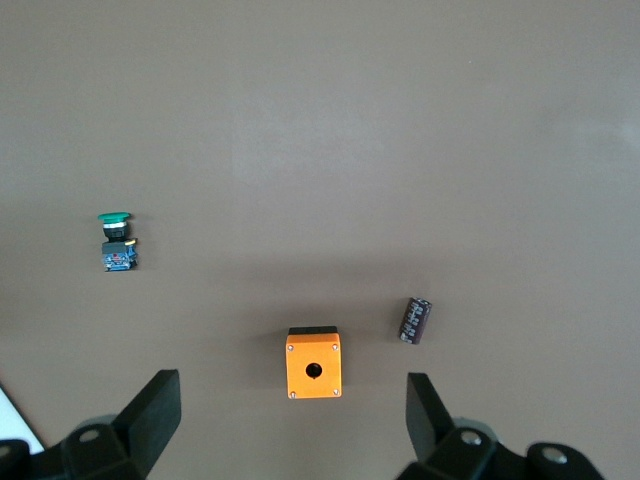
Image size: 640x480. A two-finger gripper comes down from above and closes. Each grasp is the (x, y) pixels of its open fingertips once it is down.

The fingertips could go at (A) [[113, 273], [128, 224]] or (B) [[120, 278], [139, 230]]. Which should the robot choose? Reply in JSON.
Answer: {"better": "B", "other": "finger_hits_object"}

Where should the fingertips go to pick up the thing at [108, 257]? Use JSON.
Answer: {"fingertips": [[121, 208], [124, 271]]}

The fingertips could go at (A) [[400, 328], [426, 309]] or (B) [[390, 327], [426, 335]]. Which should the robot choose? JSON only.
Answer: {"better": "B", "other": "too_narrow"}

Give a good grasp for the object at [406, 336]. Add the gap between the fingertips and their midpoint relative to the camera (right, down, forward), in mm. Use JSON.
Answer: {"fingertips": [[398, 314], [428, 323]], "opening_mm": 47, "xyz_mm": [133, 113, 564]}

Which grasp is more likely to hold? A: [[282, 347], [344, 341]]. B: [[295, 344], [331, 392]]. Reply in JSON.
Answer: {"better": "A", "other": "finger_hits_object"}

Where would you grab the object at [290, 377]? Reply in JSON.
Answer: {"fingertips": [[281, 361], [346, 359]]}

